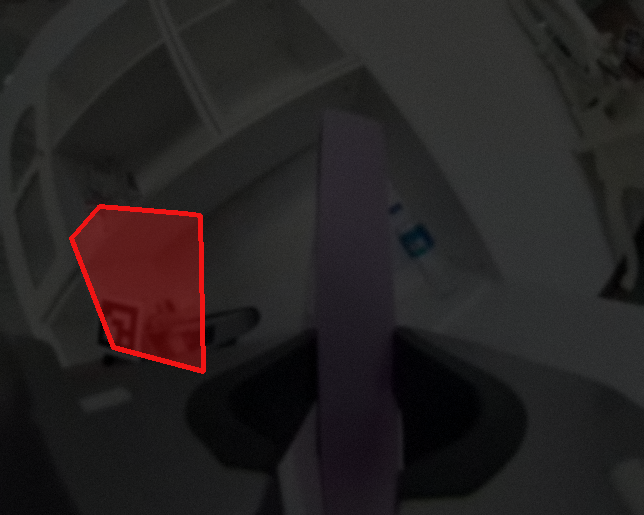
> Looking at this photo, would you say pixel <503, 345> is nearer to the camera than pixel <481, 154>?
Yes
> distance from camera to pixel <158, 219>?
Roughly 43.9 cm
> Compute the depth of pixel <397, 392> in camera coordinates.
Roughly 9.6 cm
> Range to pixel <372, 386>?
Roughly 10.0 cm
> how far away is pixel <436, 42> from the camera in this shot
Roughly 48.9 cm
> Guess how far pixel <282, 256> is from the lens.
Roughly 63.3 cm
